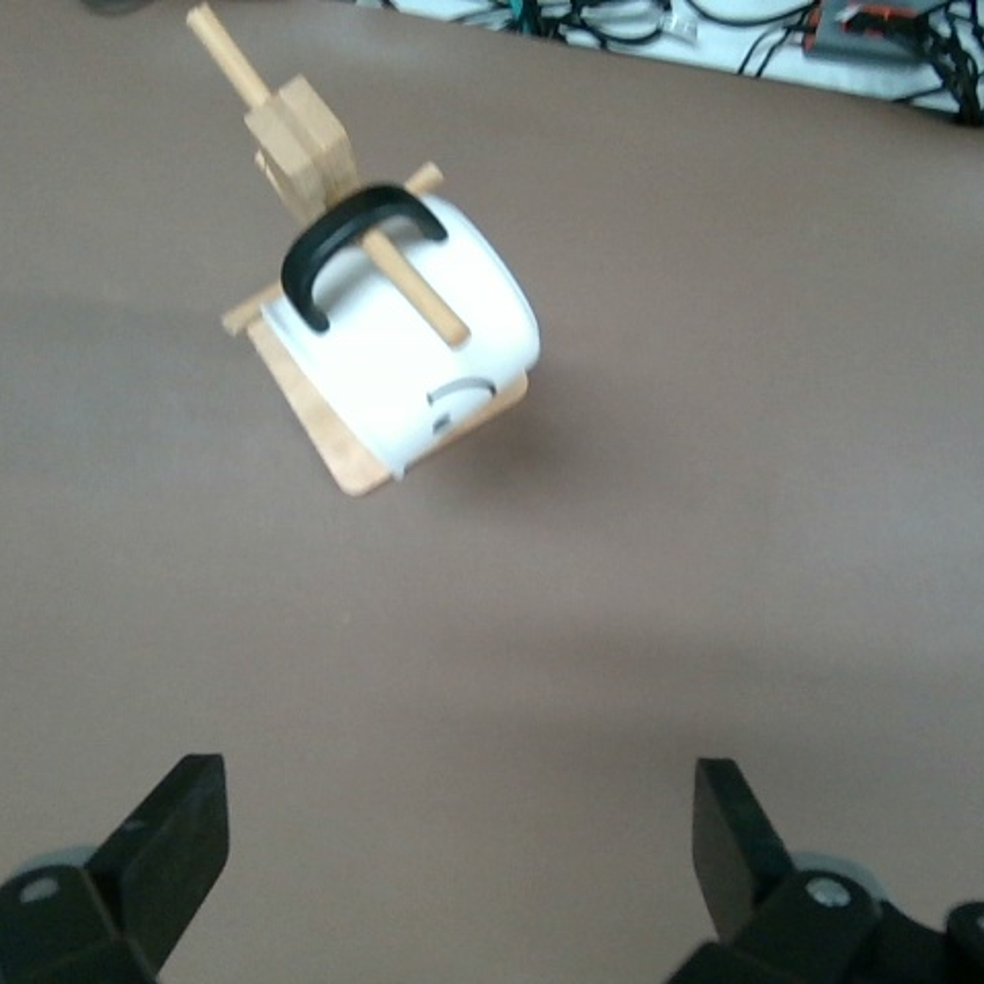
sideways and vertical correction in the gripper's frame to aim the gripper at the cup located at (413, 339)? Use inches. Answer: left by 1.1 inches / up by 4.4 inches
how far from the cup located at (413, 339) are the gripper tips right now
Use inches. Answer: 7.5 inches
